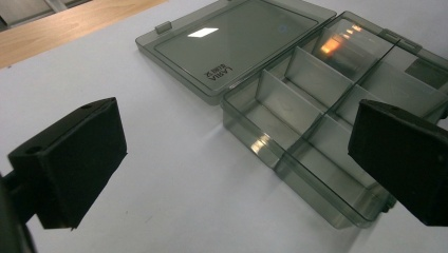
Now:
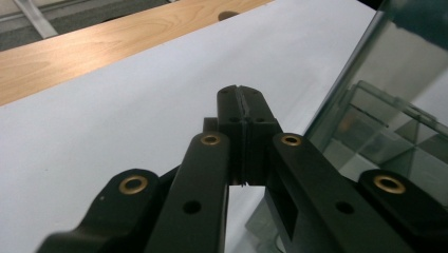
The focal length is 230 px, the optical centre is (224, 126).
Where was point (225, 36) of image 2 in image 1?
out of view
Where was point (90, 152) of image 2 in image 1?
[112, 79]
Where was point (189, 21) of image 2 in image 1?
out of view
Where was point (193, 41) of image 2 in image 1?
out of view
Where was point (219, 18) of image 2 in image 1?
out of view
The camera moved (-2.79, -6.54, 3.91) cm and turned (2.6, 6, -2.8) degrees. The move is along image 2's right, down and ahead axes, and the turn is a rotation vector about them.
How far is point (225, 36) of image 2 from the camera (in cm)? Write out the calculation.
Match in image 1: out of view, so can't triangulate
Estimated depth ≈ 30.6 cm
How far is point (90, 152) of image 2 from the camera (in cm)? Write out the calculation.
Match in image 1: (112, 79)
Lens distortion: small
Corrected for the turn = (112, 79) rotated by (-2.6, -6, 2.8) degrees = (84, 81)
Shift in y = 81 - 152 = -71 px
Pixels from centre = 81 - 126 = -45 px
Depth = (focal length · move down - pixels from centre · move ahead) / shift = (230 · (-6.54) - (-45) · 3.91) / (-71) = (-1504.2 - (-175.95)) / (-71) = -1328.25 / (-71) = 18.7 cm
